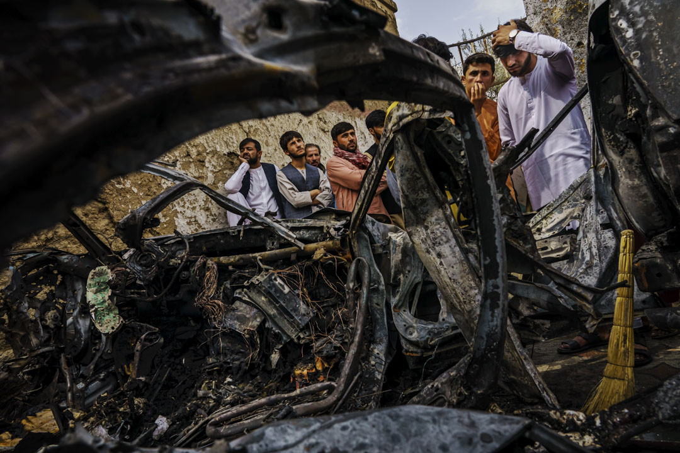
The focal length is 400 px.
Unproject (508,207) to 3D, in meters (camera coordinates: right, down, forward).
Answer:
(1.21, -0.14, 2.90)

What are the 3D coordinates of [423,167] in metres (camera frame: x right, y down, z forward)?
(0.43, -0.30, 2.06)

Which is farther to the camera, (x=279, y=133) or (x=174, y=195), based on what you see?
(x=279, y=133)

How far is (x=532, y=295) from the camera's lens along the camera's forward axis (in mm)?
2404

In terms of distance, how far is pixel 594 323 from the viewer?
236cm

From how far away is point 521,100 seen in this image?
178 inches

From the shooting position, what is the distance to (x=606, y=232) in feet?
10.5

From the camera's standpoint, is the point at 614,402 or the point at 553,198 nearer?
the point at 614,402

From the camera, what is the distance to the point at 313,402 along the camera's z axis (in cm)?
238

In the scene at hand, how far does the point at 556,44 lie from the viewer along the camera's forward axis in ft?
13.1

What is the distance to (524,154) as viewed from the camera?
159 inches

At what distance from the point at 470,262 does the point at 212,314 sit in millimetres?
2439

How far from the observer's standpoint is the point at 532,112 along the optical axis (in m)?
4.45

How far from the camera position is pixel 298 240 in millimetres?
3637

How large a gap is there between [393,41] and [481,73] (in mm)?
4129

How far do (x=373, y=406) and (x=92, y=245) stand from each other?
3030 mm

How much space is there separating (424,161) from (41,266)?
12.2ft

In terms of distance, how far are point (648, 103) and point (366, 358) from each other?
2.21 metres

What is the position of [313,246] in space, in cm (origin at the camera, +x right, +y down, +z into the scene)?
(-23, 18, 355)

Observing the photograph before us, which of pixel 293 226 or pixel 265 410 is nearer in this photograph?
pixel 265 410

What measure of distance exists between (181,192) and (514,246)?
2.81 meters

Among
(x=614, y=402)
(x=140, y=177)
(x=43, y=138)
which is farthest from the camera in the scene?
(x=140, y=177)

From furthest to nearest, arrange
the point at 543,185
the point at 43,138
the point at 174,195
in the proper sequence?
the point at 543,185, the point at 174,195, the point at 43,138
